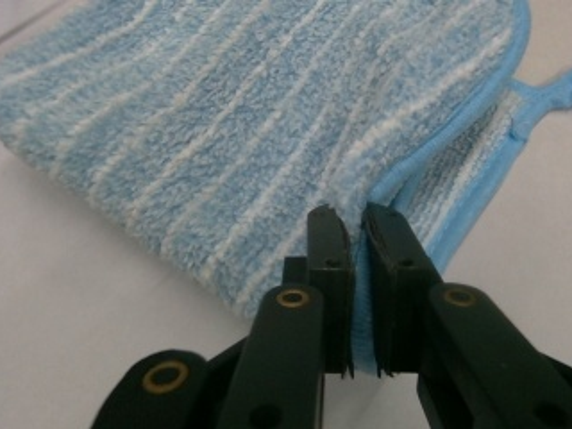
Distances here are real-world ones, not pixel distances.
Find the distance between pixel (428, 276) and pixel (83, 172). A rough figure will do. 3 in
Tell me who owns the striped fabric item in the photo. I can't tell from the photo who owns it.
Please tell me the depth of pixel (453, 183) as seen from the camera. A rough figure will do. 5 in
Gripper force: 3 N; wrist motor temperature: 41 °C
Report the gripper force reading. The gripper force is 3 N.
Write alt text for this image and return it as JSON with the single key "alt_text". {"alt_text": "Black robotic gripper at the edge of a folded light blue and white striped cloth on a pale surface"}
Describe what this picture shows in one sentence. A black two-fingered gripper is at the edge of a folded, fuzzy blue cloth with white stripes, which lies on a pale surface.
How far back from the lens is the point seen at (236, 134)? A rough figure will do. 4 in
